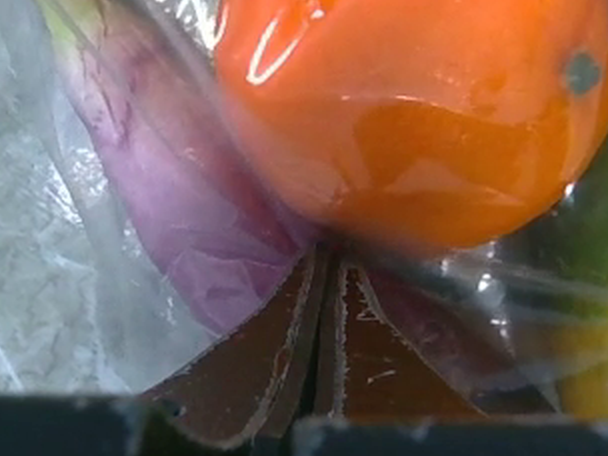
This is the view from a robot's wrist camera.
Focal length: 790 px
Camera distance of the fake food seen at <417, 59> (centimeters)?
11.3
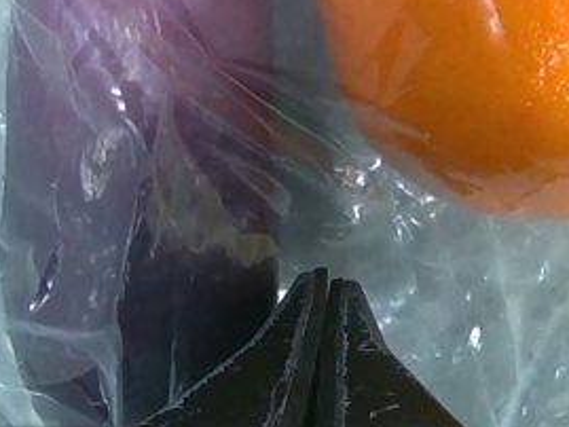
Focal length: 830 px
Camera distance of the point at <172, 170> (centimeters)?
15.8
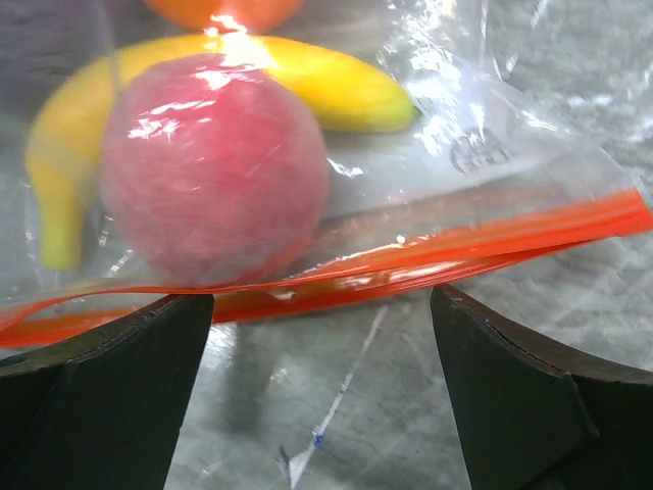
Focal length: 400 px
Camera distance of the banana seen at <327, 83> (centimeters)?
15.0
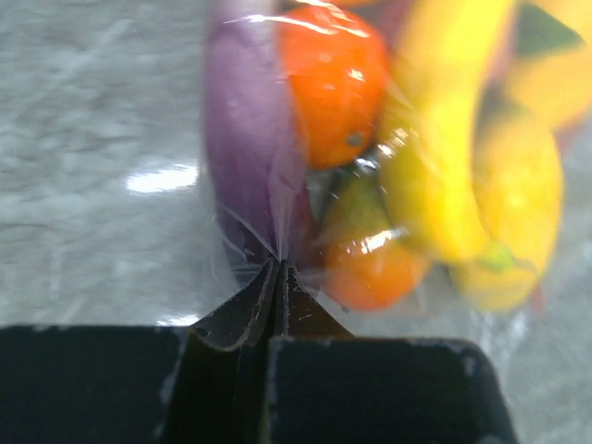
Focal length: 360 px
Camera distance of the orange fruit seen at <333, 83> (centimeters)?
16.1
